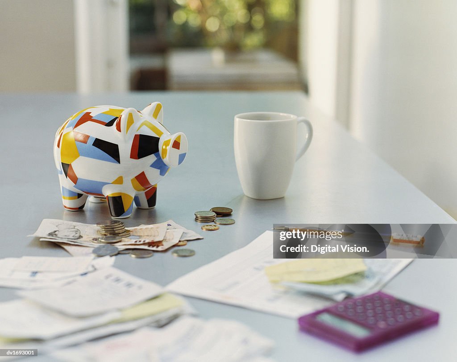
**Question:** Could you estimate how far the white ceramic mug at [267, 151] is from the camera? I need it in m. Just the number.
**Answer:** 1.005

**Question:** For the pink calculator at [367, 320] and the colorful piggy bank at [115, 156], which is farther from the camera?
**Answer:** colorful piggy bank

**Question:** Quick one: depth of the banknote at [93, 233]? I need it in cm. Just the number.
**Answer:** 89.8

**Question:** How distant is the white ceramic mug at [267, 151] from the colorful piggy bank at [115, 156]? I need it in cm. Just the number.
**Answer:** 19.1

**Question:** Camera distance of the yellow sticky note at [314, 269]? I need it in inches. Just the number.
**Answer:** 31.3

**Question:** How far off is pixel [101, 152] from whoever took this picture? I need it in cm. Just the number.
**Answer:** 92.3

